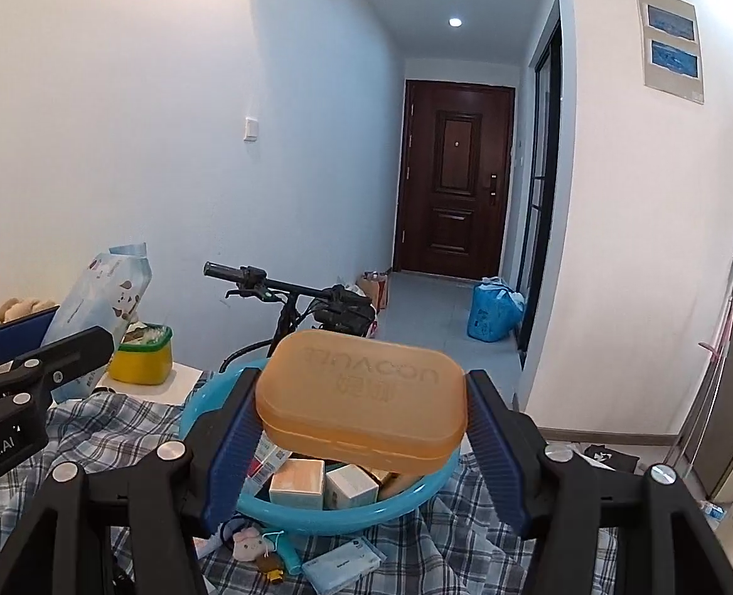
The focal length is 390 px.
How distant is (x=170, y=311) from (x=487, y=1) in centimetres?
269.2

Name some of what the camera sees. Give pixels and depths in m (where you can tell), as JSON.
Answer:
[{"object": "plaid cloth", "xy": [112, 428], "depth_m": 0.488}, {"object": "basin", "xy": [419, 491], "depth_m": 0.347}, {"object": "plush charm", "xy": [253, 538], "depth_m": 0.341}, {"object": "translucent orange box", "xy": [363, 400], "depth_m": 0.102}, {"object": "bicycle", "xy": [300, 309]}]

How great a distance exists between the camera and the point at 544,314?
5.232 feet

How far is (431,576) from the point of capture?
309 millimetres

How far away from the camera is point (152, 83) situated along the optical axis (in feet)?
2.738

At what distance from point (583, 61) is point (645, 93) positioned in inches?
11.49

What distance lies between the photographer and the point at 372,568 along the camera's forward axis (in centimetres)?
33.3

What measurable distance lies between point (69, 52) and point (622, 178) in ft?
6.025

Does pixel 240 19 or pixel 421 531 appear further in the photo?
pixel 240 19

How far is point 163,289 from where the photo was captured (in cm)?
107.6

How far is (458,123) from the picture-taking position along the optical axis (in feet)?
12.117

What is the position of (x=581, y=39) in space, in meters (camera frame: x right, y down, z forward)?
(0.869, -1.013, 1.105)

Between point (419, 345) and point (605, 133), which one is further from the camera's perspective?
point (419, 345)

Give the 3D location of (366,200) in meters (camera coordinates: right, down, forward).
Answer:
(-0.001, -0.761, 2.987)

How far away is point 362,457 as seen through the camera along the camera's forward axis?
99 millimetres

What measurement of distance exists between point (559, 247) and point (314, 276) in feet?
4.454

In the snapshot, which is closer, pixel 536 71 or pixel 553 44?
pixel 553 44

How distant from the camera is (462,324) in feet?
9.807
